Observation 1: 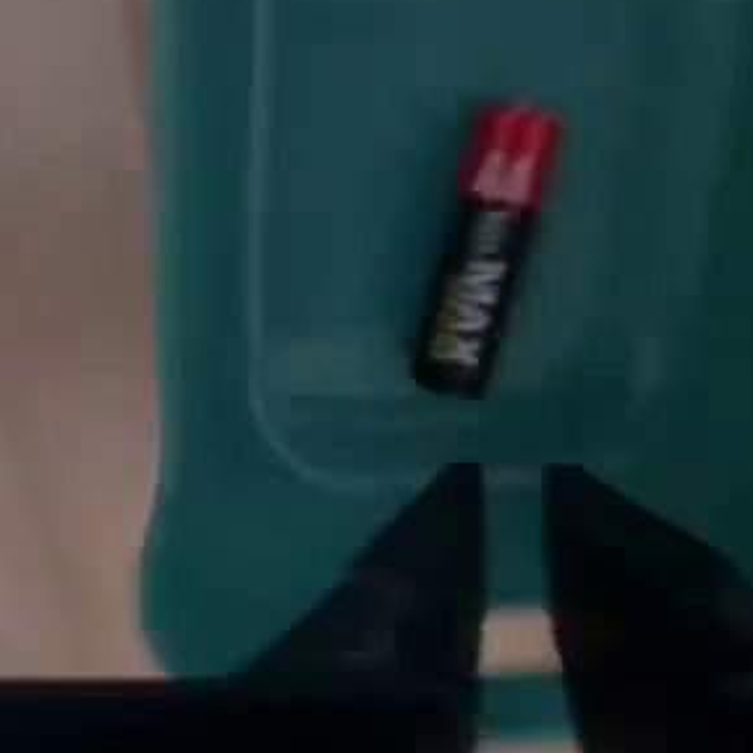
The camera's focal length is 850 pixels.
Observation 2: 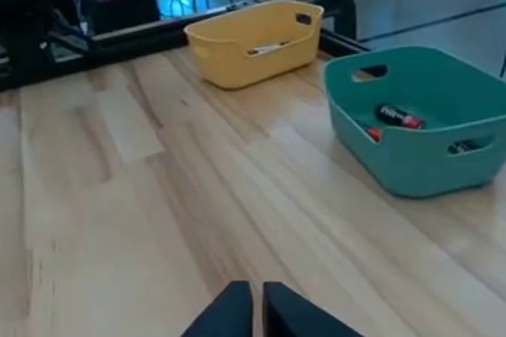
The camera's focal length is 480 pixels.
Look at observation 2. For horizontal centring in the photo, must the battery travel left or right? left
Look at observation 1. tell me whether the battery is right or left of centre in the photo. right
